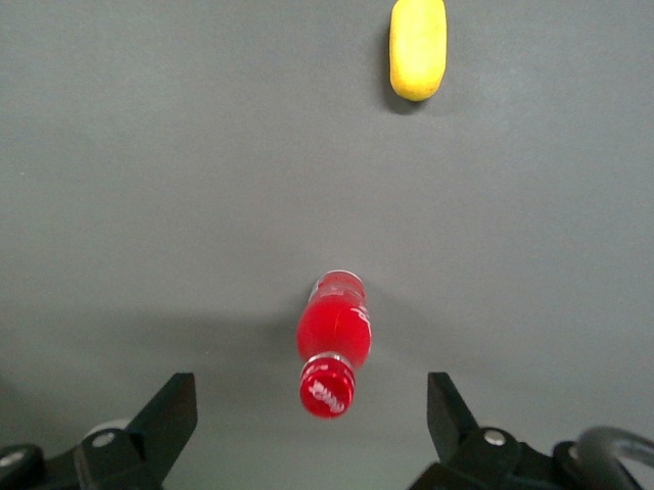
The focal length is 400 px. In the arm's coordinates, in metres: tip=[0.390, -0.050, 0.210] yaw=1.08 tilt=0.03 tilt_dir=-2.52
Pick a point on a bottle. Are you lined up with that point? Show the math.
Bottle: pixel (334, 336)
Going straight down, the gripper lands at: (322, 305)
Gap right in the image ~ 0.008 m
Gap up in the image ~ -0.011 m
Image right, in the arm's axes = (cos(yaw), sin(yaw)) = (cos(1.08), sin(1.08)) = (0.471, 0.882)
Image up, in the arm's axes = (-sin(yaw), cos(yaw)) = (-0.882, 0.471)
Move = gap right * image right + gap up * image up = 0.008 * (0.471, 0.882) + (-0.011) * (-0.882, 0.471) = (0.013, 0.002) m
Target = tip + move = (0.390, -0.050) + (0.013, 0.002) = (0.403, -0.048) m
Length of the move = sqrt(0.013**2 + 0.002**2) = 0.013 m
Lined up (within 0.02 m)? 0.013 < 0.02, so yes
